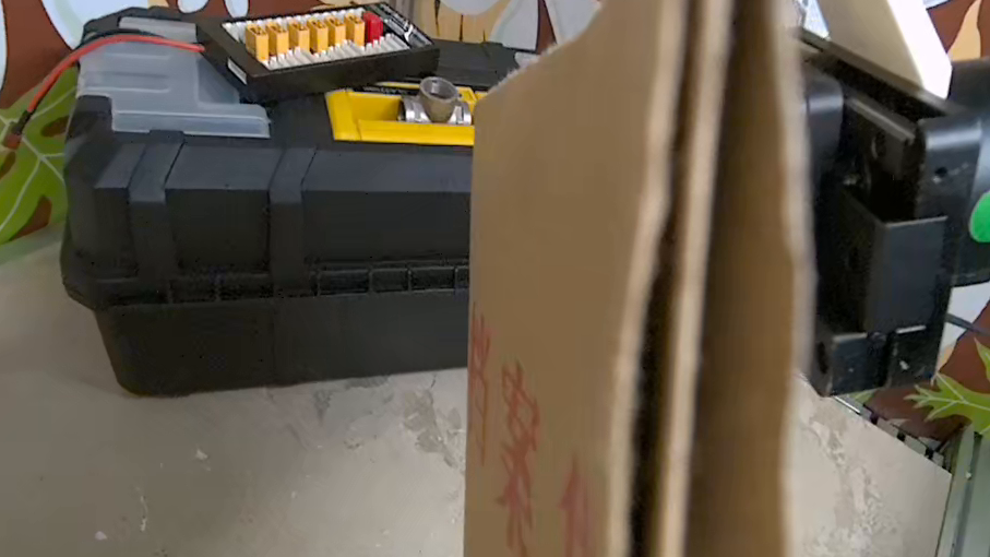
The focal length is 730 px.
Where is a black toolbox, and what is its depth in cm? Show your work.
Position in the image: (264, 256)
Opposite edges: (261, 384), (269, 105)
Size in the image = sqrt((269 - 261)**2 + (384 - 105)**2) = 279 px
True size ~ 18.3 cm
Distance from the camera = focal length * true size / size in the image = 730 * 18.3 / 279 = 47.9 cm
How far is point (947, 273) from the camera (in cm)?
17.0
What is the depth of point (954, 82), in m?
0.188
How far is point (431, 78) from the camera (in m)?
0.505
